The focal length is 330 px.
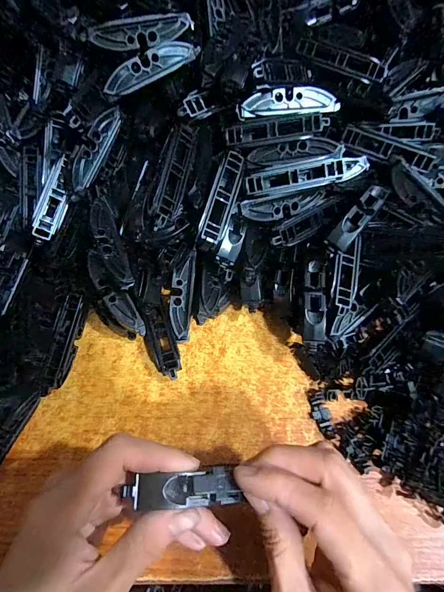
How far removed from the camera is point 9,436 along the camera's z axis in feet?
0.786

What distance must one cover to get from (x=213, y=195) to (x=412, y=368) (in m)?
0.196

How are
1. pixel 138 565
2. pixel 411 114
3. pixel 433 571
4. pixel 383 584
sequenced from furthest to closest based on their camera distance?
pixel 411 114 → pixel 433 571 → pixel 138 565 → pixel 383 584

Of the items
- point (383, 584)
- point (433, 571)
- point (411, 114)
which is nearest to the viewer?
point (383, 584)

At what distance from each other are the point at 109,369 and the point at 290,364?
0.487 ft

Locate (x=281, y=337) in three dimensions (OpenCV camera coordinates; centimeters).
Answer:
(5.1, 3.5, 27.8)

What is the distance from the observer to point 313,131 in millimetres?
256

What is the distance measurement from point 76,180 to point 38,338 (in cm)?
12.7

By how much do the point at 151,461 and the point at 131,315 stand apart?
126 mm

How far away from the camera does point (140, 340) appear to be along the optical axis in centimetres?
28.0

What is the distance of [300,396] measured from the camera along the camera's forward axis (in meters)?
0.256

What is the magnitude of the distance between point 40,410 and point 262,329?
18.8cm

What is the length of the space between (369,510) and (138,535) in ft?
0.349

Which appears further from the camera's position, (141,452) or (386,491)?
(386,491)

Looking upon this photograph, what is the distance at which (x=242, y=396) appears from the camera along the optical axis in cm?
25.7

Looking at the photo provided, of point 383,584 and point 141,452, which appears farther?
point 141,452

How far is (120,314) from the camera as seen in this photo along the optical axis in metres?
0.257

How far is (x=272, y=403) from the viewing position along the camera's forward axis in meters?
0.255

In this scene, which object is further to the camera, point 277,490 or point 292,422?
point 292,422

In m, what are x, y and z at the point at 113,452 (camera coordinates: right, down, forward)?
(-0.051, 0.073, 0.153)

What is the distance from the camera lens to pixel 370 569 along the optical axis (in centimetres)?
12.7

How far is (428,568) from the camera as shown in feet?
0.682

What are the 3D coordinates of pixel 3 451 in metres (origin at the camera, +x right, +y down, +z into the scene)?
(-0.159, 0.113, 0.239)
